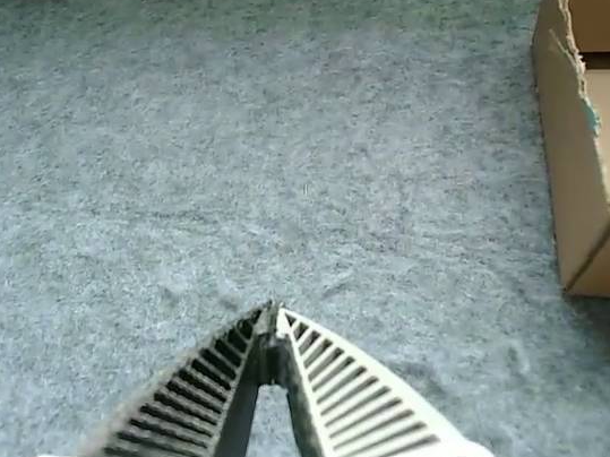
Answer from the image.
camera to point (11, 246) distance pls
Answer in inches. 9.5 in
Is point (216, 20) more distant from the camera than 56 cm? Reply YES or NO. NO
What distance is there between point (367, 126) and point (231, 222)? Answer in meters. 0.083 m
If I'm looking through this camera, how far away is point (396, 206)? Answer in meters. 0.225 m
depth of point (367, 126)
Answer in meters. 0.254 m
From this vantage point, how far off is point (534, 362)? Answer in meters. 0.180 m
